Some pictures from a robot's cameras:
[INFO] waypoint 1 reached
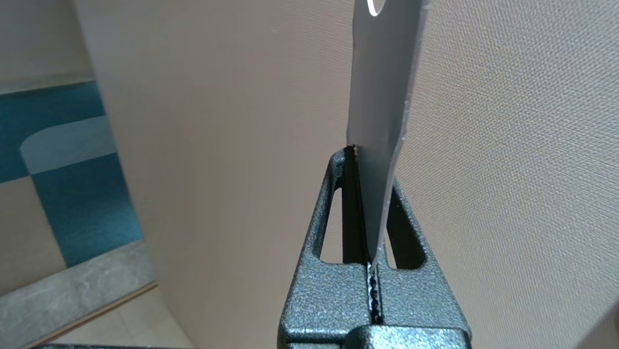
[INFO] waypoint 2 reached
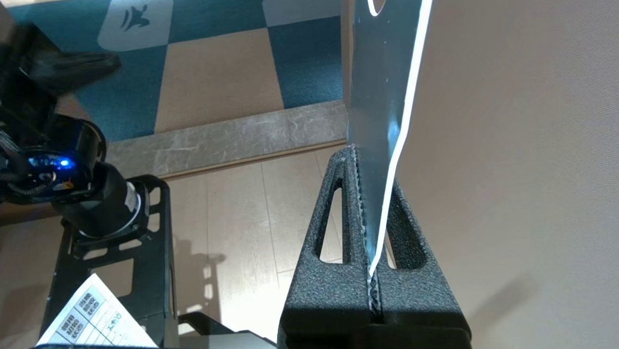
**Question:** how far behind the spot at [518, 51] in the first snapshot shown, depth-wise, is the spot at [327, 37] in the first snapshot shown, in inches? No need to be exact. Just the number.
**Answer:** 3

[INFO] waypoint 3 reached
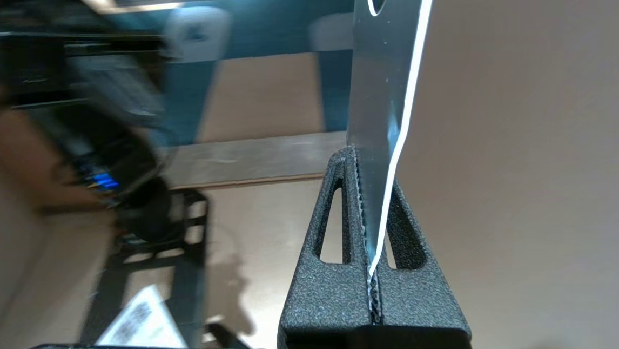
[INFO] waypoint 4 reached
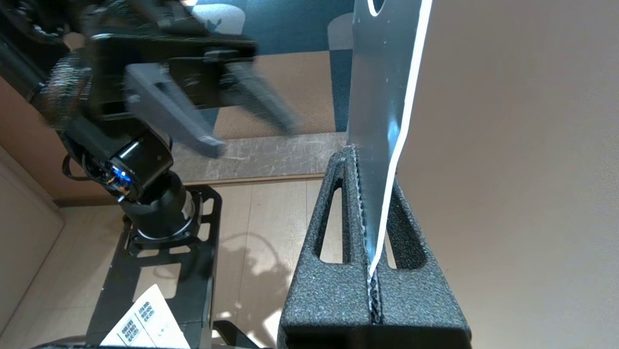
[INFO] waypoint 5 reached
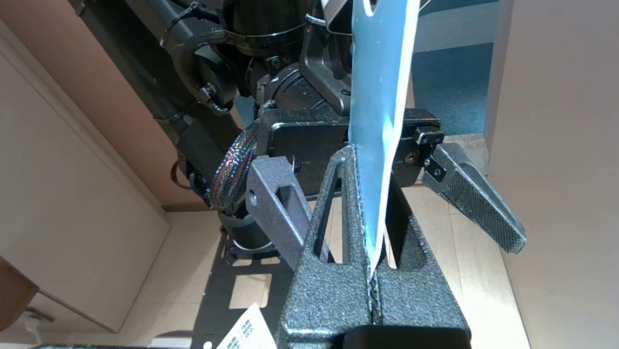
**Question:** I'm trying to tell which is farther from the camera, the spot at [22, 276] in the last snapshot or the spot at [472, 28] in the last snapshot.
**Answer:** spot at [472, 28] in the last snapshot

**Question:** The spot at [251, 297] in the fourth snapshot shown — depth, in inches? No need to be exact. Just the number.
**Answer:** 41

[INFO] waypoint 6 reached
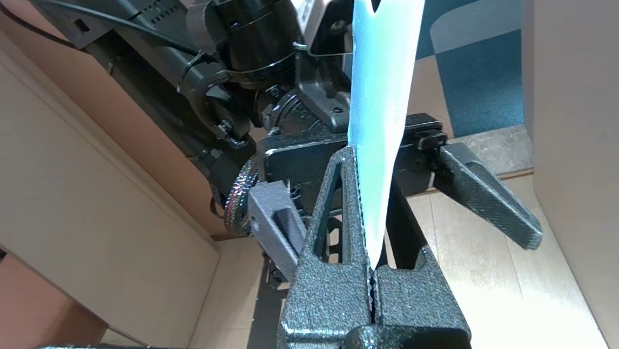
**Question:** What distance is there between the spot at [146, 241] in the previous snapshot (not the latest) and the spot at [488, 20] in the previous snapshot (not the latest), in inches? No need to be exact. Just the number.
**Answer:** 77

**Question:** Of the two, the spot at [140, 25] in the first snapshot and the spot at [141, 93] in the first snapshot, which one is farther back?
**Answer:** spot at [141, 93] in the first snapshot

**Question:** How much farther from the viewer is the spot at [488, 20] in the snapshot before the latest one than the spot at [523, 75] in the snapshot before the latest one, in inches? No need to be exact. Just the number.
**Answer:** 45

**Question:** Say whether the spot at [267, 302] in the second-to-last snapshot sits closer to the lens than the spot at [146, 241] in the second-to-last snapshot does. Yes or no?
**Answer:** Yes.

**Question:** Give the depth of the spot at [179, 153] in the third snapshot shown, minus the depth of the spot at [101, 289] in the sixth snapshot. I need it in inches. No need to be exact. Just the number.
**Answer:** 20

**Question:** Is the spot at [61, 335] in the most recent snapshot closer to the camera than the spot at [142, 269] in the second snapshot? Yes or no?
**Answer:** No.

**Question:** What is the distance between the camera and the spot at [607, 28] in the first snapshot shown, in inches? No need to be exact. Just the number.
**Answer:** 5

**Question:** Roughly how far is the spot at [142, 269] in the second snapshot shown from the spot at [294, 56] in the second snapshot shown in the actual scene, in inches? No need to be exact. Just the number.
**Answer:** 54

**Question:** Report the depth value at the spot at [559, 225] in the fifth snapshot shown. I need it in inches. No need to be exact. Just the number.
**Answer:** 23

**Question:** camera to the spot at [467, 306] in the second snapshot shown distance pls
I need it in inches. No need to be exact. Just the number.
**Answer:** 22

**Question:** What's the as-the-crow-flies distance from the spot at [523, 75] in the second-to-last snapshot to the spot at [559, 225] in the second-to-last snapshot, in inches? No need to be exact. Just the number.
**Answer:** 12

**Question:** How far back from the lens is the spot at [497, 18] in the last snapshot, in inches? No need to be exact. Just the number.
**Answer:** 69

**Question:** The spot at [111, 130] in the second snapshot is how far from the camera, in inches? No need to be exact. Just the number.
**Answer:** 58

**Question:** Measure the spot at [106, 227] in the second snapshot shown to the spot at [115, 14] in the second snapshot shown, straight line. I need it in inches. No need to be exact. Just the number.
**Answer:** 83

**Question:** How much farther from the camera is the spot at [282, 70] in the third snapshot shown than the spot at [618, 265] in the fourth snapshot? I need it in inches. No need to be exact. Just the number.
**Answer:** 60

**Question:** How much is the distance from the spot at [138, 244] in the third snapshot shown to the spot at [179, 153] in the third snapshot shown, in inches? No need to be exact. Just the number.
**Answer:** 39

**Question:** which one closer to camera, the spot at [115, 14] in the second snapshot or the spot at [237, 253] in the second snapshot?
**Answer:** spot at [237, 253] in the second snapshot

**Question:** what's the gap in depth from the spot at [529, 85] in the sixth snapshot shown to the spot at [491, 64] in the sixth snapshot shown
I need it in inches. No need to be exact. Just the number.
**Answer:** 21

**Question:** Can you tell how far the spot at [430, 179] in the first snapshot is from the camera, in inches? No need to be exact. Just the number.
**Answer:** 8

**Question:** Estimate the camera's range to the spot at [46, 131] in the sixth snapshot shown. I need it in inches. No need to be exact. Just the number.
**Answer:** 36

